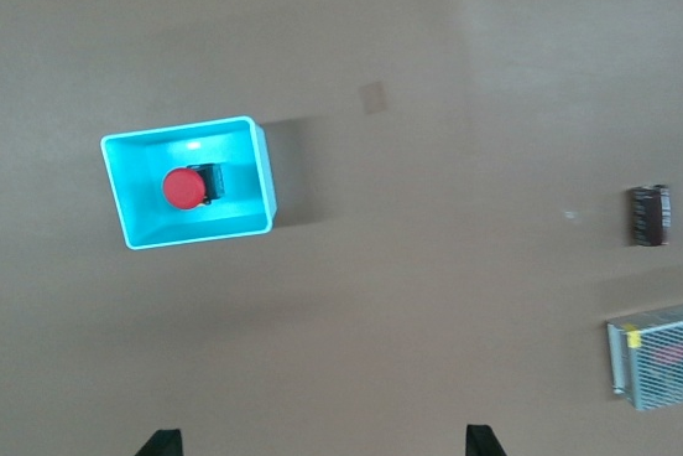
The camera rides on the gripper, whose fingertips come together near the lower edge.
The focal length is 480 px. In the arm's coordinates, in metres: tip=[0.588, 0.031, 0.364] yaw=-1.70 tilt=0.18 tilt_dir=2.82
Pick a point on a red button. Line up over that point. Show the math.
Red button: pixel (184, 186)
Spot straight below the gripper: (359, 224)
Offset right in the image ≈ -0.157 m
Offset up in the image ≈ 0.054 m
Image right, in the arm's axes = (cos(yaw), sin(yaw)) = (cos(-1.70), sin(-1.70)) = (-0.129, -0.992)
Image up, in the arm's axes = (-sin(yaw), cos(yaw)) = (0.992, -0.129)
Move = offset right × image right + offset up × image up = -0.157 × (-0.129, -0.992) + 0.054 × (0.992, -0.129) = (0.074, 0.149) m
Goal = tip + move = (0.588, 0.031) + (0.074, 0.149) = (0.662, 0.180) m
Length of the move = √(0.074² + 0.149²) = 0.166 m
Lined up before the move (within 0.02 m)? 0.166 ≥ 0.02, so no
